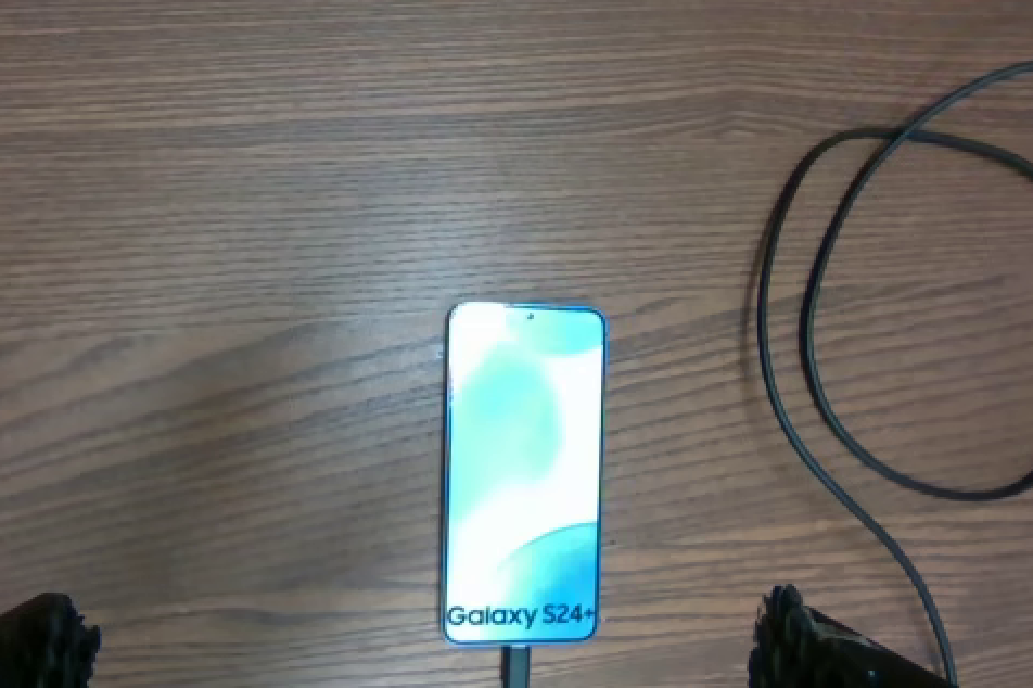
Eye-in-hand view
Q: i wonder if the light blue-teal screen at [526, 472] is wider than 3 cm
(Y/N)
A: Y
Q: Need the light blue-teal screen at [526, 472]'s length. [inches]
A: 6.1
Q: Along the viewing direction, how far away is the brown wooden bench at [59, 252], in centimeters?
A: 30.6
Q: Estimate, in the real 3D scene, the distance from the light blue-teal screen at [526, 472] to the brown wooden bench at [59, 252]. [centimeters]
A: 22.9
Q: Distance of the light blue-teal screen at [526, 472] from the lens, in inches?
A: 13.0
